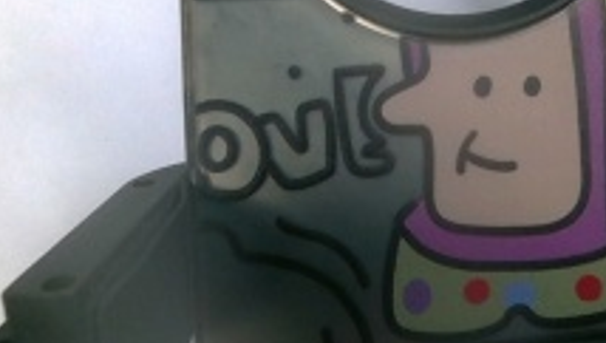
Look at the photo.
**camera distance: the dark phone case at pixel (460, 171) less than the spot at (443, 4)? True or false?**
true

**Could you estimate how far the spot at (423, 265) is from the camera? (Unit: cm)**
about 7.4 cm

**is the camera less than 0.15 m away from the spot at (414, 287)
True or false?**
true

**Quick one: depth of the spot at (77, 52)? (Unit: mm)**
about 159 mm

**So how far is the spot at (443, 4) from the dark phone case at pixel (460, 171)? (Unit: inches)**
about 3.4 in

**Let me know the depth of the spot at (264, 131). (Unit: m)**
about 0.077 m

